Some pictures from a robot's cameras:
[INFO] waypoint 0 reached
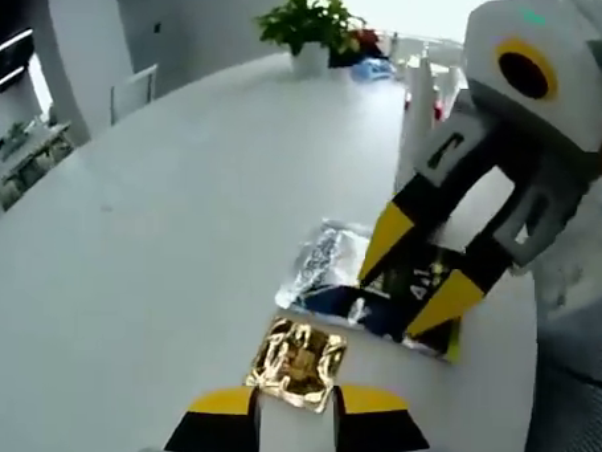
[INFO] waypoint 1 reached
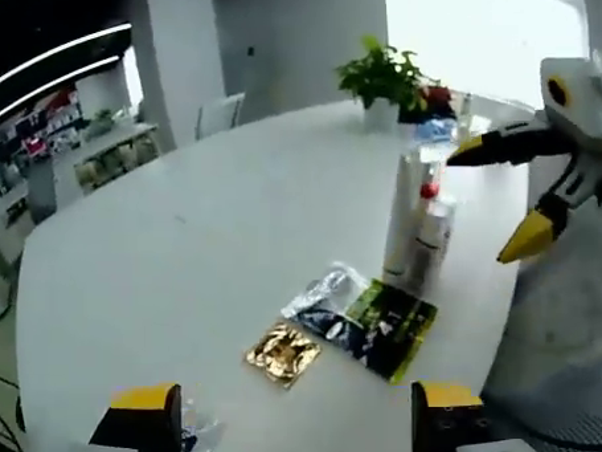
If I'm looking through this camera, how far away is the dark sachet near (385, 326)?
The camera is 11.6 inches from the dark sachet near (385, 326).

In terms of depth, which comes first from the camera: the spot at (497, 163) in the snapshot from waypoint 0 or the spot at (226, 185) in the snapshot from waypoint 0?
Pretty sure it's the spot at (497, 163) in the snapshot from waypoint 0.

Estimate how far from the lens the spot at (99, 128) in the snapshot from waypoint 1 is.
I'd estimate 125.6 inches.

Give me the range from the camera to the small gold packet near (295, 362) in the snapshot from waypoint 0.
7.6 inches from the camera.

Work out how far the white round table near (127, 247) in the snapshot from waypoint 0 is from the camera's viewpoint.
Somewhere near 12.0 inches.

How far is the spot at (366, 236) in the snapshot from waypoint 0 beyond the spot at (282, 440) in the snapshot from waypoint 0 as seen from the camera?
Something like 5.2 inches.

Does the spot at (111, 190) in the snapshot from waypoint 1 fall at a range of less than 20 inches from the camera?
no

